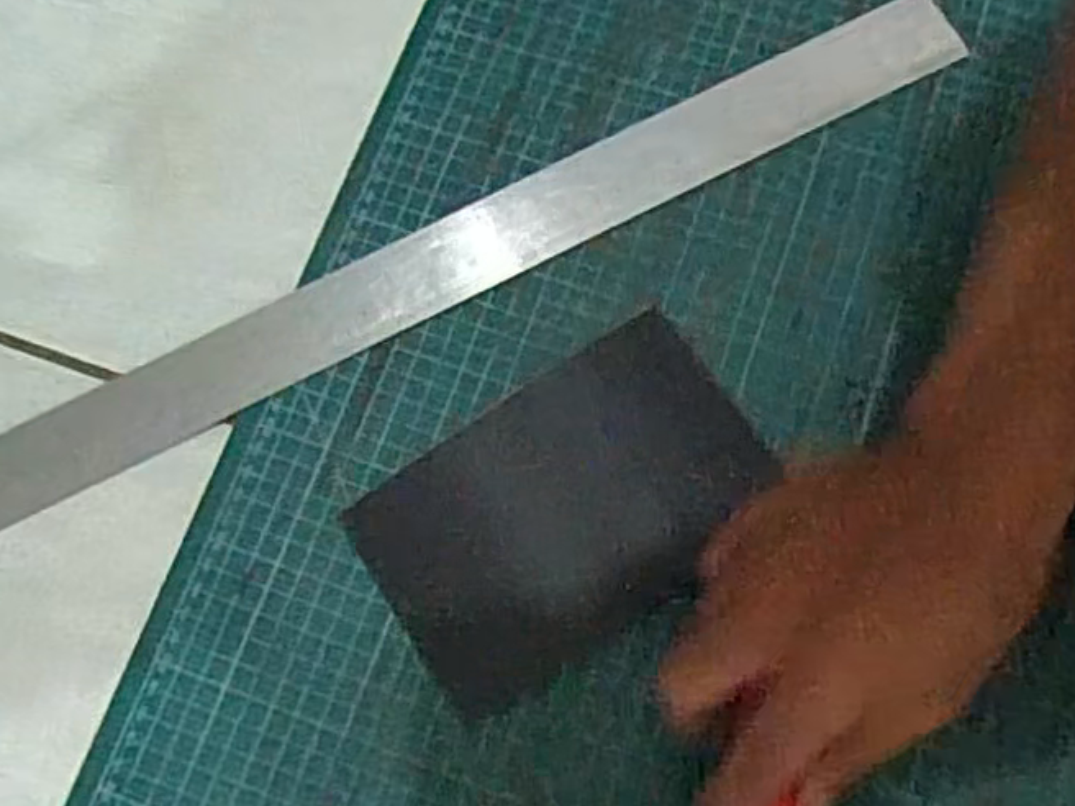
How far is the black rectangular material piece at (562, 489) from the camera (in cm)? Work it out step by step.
Opposite edges: (402, 627), (734, 403)
Real size ≈ 16.1 cm
Size in the image = √((734 - 402)² + (627 - 403)²) = 400 px
Focal length ≈ 1020 px
Depth = focal length × real size / size in the image = 1020 × 16.1 / 400 = 41.1 cm
